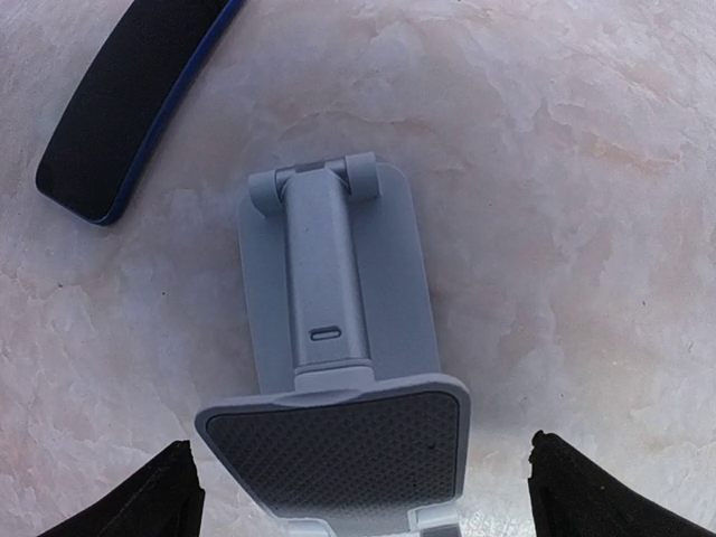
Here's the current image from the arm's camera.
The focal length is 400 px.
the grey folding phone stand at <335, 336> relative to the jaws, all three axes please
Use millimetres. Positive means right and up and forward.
-8, +25, +24
